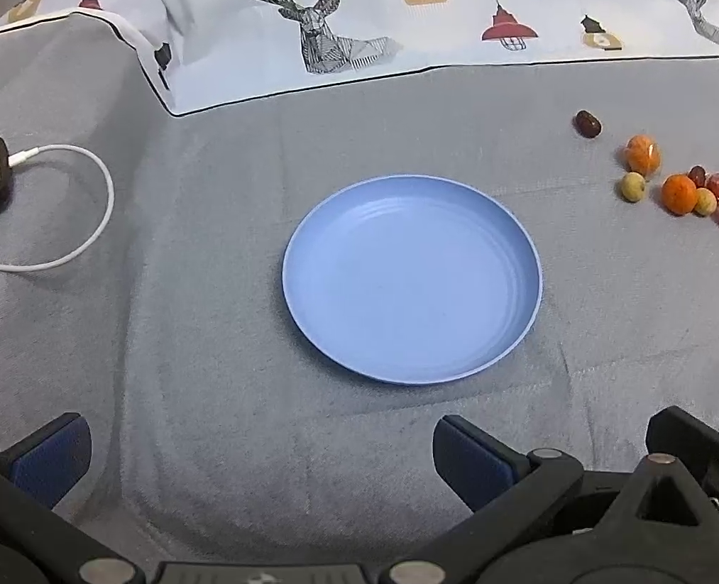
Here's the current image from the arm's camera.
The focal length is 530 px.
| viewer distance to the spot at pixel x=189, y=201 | 48.7 cm |
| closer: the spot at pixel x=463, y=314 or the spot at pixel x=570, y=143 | The spot at pixel x=463, y=314 |
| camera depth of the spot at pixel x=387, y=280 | 41.2 cm |
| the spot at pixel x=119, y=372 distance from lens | 36.1 cm |
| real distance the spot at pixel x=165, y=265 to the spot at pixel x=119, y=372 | 11.6 cm |
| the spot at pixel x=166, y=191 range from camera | 49.2 cm |
